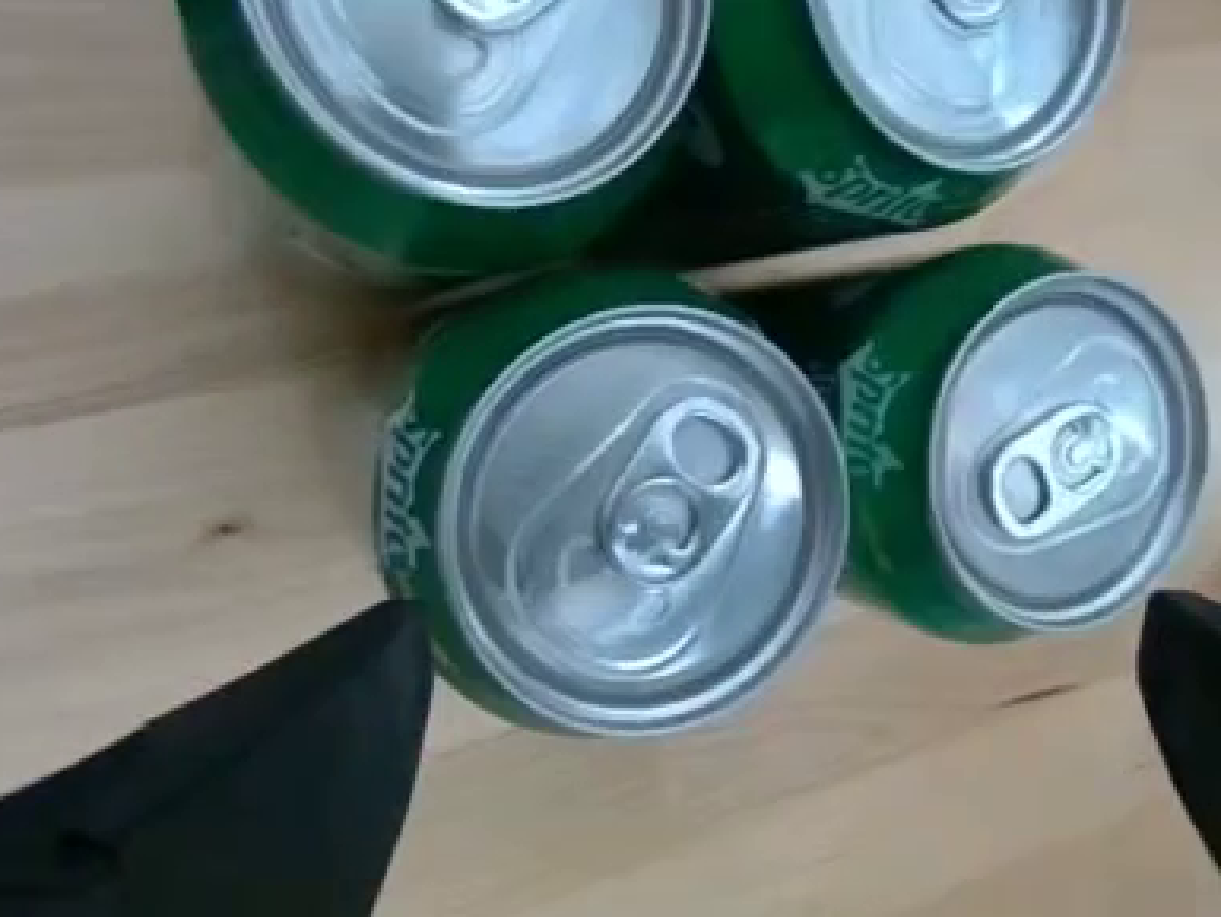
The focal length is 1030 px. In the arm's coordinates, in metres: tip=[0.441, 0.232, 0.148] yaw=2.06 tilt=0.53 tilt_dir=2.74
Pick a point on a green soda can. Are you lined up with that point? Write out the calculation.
Green soda can: at (1000, 369)
Where the gripper would land: (669, 620)
Offset right in the picture ≈ 0.051 m
Offset up in the picture ≈ 0.034 m
Picture right, in the arm's axes = (cos(yaw), sin(yaw)) = (cos(2.06), sin(2.06)) = (-0.470, 0.883)
Picture up, in the arm's axes = (-sin(yaw), cos(yaw)) = (-0.883, -0.470)
Move = offset right × picture right + offset up × picture up = 0.051 × (-0.470, 0.883) + 0.034 × (-0.883, -0.470) = (-0.054, 0.029) m
Goal = tip + move = (0.441, 0.232) + (-0.054, 0.029) = (0.387, 0.261) m
Length of the move = √((-0.054)² + 0.029²) = 0.061 m
Lined up (within 0.02 m)? 0.061 ≥ 0.02, so no
